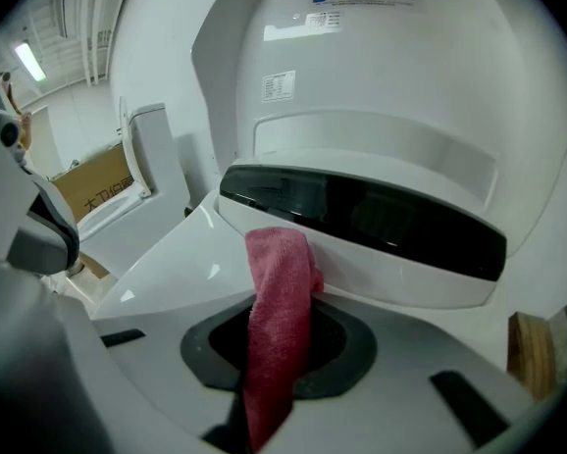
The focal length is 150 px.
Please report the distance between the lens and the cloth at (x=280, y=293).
Roughly 7.7 cm from the viewpoint.
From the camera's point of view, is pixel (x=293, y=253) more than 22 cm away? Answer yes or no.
No.
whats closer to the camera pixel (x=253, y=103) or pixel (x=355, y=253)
Pixel (x=355, y=253) sits closer.
